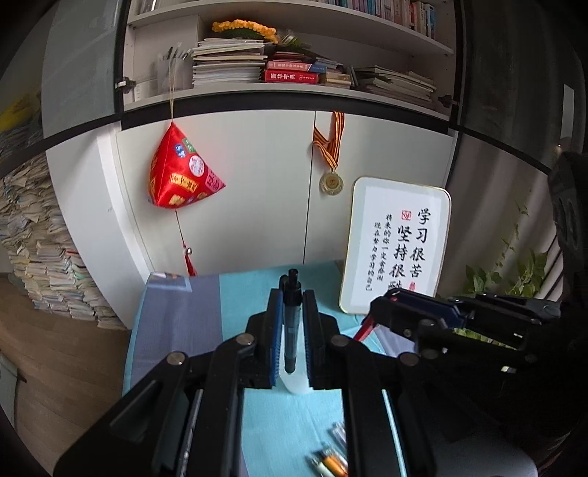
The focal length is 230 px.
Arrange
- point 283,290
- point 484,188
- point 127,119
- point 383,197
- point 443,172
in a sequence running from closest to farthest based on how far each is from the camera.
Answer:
point 283,290
point 383,197
point 127,119
point 484,188
point 443,172

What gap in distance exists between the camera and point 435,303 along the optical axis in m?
0.119

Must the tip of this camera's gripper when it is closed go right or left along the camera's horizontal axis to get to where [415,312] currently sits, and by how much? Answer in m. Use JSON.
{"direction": "right", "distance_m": 0.068}

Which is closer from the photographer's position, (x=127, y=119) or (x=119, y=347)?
(x=127, y=119)

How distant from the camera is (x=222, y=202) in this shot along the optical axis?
0.580m

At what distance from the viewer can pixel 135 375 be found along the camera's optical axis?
0.792ft

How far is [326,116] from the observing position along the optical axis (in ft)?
1.661

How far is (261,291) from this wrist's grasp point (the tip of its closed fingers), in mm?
311

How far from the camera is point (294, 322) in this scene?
0.131m

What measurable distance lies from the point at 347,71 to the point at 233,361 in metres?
0.842

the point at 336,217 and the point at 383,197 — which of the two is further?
the point at 336,217

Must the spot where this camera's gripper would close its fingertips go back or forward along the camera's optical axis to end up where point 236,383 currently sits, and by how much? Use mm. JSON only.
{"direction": "back", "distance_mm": 75}

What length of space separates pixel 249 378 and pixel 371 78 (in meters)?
0.827

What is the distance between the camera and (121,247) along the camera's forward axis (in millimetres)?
511

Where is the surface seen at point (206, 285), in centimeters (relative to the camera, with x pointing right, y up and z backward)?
(-18.1, -9.2, -42.7)

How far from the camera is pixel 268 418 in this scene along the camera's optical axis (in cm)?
23.2

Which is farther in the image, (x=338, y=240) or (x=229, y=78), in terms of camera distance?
(x=338, y=240)

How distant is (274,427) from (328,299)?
10.10 inches

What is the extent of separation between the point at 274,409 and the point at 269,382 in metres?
0.256

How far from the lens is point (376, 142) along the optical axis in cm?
57.0

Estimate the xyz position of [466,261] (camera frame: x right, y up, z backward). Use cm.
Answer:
(65.5, -8.3, -68.2)

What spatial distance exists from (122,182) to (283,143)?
0.457m

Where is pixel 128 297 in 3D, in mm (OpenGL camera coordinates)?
(-597, -204, -621)

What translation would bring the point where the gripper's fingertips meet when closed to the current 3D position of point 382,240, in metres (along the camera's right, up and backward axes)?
(0.146, 0.033, -0.230)

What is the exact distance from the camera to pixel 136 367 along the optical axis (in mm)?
253

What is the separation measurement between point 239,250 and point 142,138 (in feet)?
1.438

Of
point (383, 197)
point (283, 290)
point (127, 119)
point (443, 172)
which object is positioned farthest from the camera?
point (443, 172)
